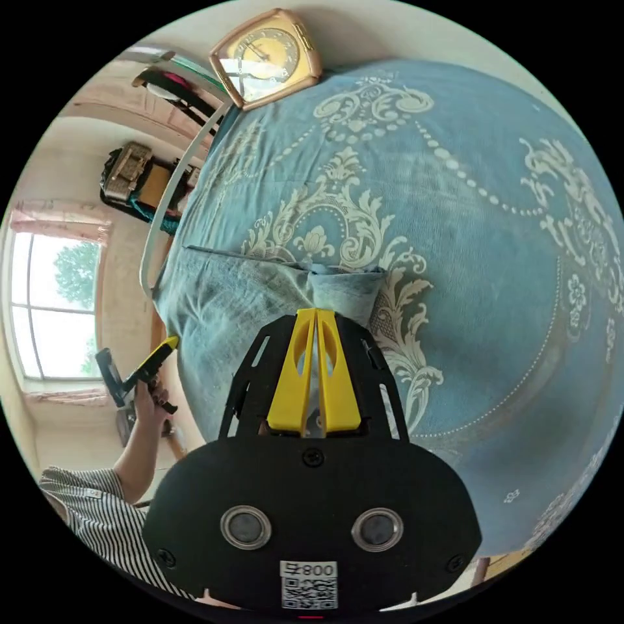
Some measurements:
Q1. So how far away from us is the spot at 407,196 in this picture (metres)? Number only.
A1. 0.187

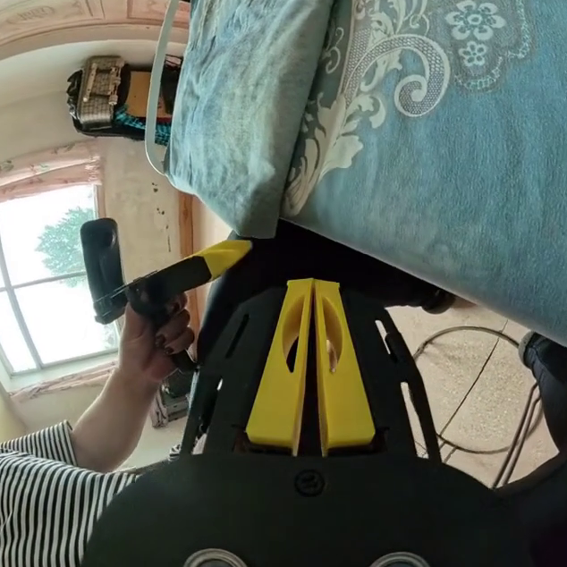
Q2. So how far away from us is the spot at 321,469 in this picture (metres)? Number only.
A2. 0.046

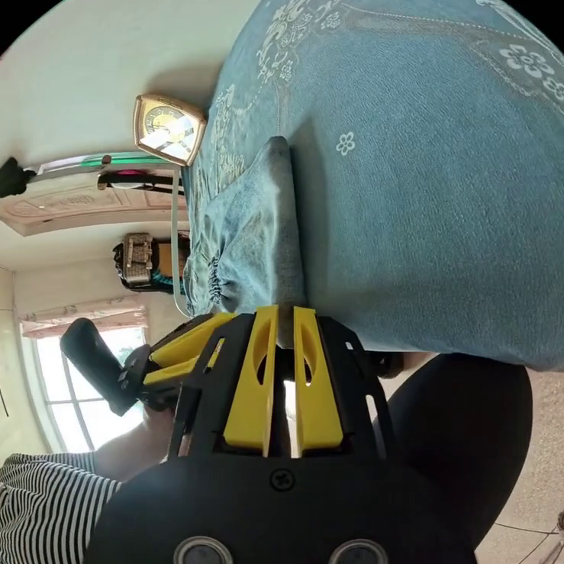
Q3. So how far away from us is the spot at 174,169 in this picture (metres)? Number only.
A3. 1.253

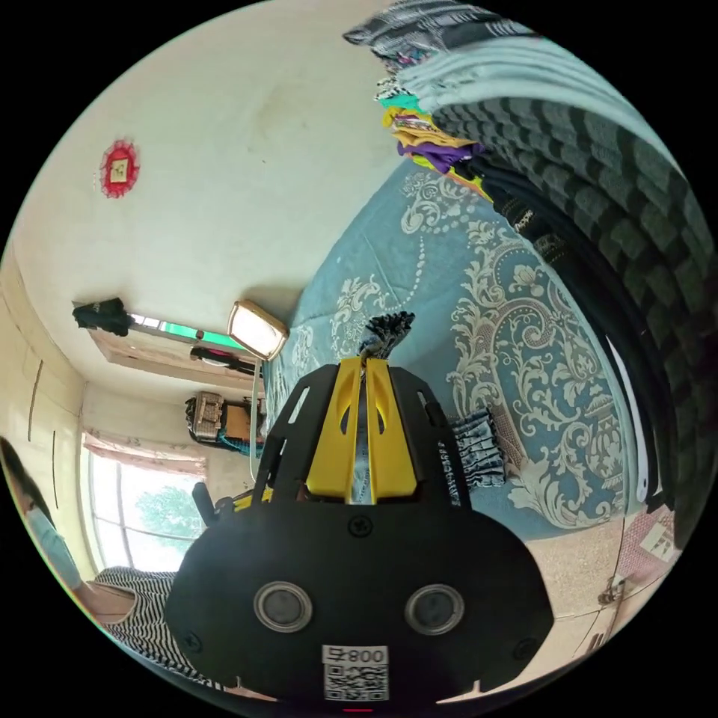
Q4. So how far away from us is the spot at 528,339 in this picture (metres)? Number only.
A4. 0.263

